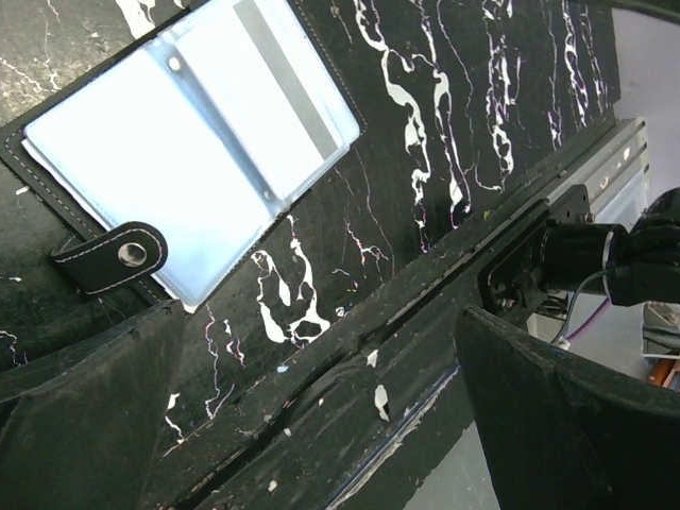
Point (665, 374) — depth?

644 millimeters

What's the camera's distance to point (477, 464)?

386 millimeters

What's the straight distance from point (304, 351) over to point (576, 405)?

194 millimeters

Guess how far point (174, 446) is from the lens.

212 millimeters

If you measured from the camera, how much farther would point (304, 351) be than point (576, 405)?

182 millimeters

